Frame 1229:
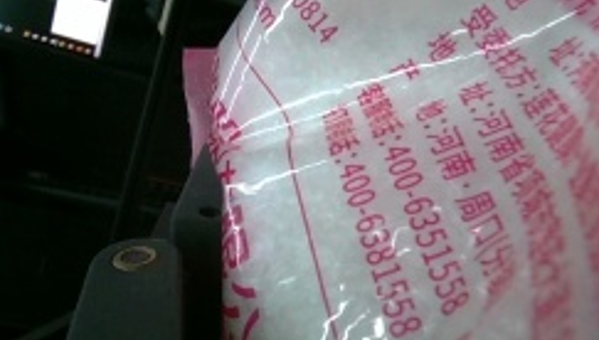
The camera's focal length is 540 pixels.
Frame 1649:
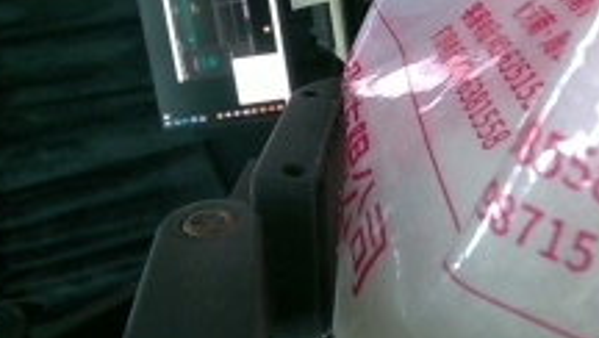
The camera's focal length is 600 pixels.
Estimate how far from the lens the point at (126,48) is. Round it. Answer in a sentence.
The point at (126,48) sits about 2.3 metres away.
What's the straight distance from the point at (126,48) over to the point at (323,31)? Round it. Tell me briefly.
About 0.9 metres apart.
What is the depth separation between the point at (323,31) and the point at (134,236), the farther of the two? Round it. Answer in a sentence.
That's about 0.7 metres.
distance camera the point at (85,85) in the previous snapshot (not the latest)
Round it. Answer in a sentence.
Its depth is about 1.8 metres.
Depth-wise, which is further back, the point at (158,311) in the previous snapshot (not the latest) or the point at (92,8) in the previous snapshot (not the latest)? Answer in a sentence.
The point at (92,8) in the previous snapshot (not the latest) is deeper.
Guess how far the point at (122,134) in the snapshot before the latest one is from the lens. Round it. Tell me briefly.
Maybe 1.9 metres.
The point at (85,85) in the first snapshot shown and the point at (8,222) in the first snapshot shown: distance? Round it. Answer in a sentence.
It's about 0.5 metres.
